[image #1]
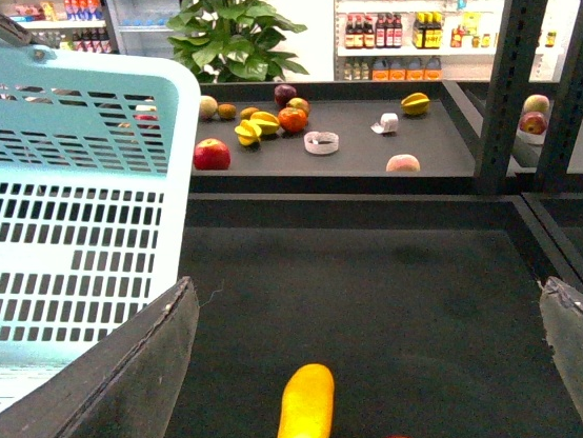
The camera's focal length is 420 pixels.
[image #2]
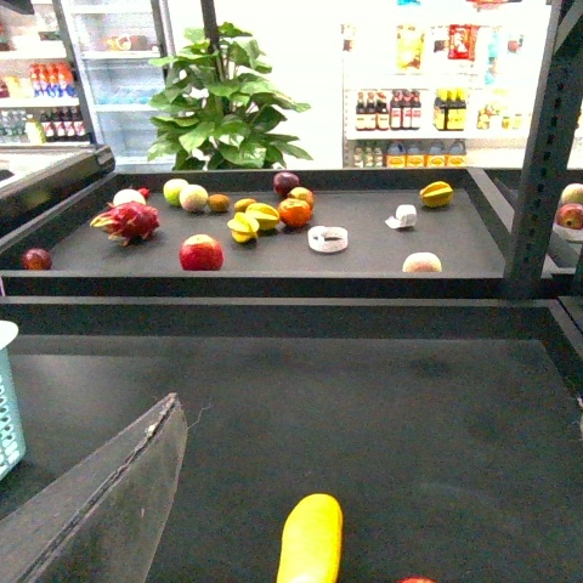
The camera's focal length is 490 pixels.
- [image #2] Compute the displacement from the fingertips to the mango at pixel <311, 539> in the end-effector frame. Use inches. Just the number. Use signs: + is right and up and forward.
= (-1.2, -15.0, +8.6)
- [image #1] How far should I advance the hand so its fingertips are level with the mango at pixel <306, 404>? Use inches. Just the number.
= 8.6
